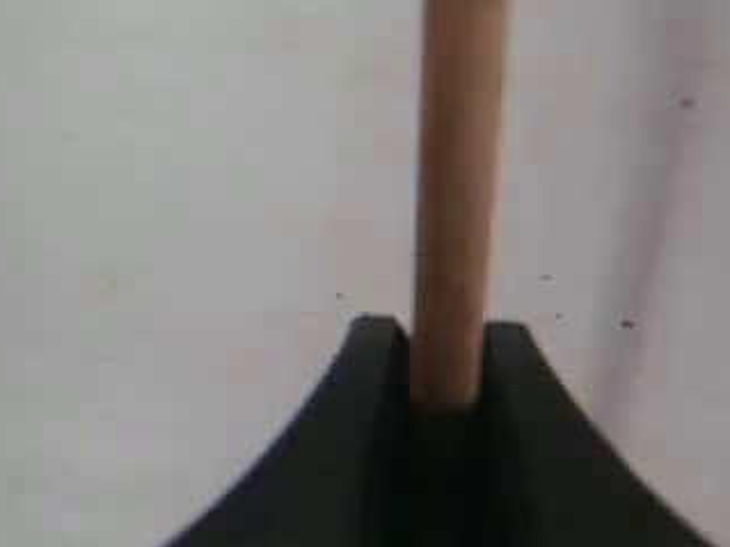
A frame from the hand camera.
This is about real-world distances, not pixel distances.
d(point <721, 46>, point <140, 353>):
0.145 m.
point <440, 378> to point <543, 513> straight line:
0.024 m.
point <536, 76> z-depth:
0.228 m.
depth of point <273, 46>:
0.231 m.
